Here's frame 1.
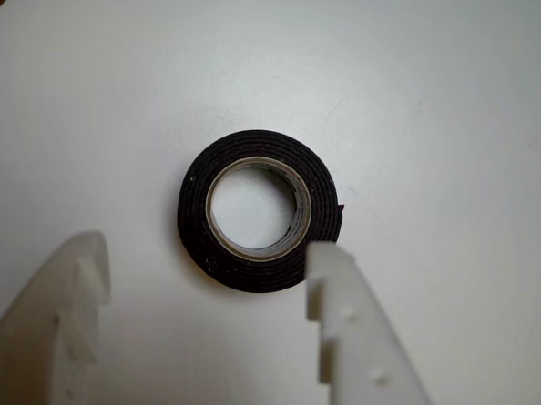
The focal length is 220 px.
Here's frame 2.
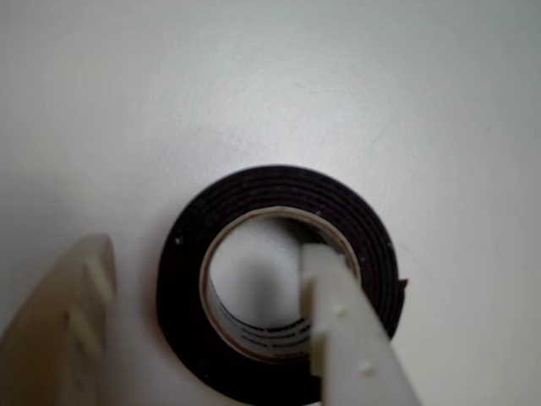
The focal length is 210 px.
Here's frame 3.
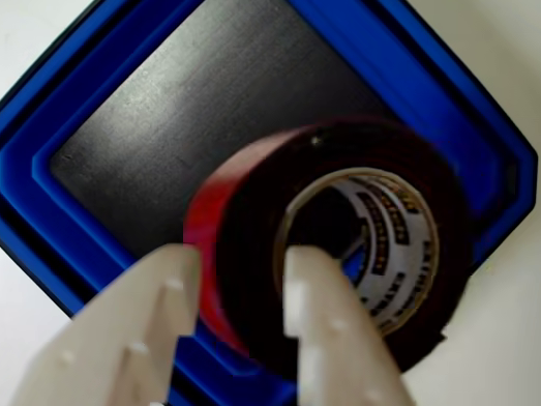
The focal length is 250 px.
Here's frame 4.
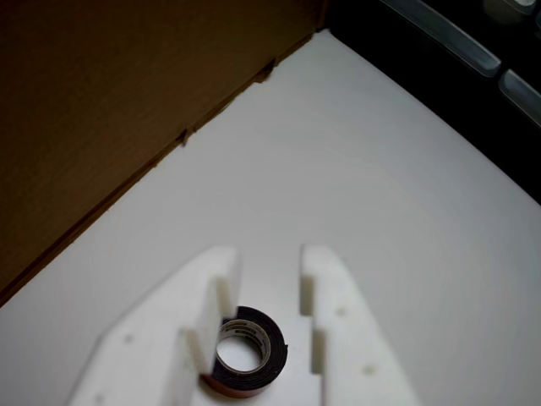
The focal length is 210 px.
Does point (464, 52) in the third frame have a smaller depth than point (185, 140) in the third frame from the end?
No.
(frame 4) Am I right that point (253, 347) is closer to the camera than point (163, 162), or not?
Yes.
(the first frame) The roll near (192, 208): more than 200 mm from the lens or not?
No.
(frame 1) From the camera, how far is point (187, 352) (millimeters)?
Approximately 162 mm.
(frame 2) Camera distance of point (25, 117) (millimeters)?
Approximately 132 mm.
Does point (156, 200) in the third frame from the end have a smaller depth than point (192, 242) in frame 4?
Yes.
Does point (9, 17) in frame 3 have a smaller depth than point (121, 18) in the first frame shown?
Yes.
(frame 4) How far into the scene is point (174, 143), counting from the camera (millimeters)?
Approximately 277 mm.
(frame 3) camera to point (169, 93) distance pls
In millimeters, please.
Approximately 151 mm.
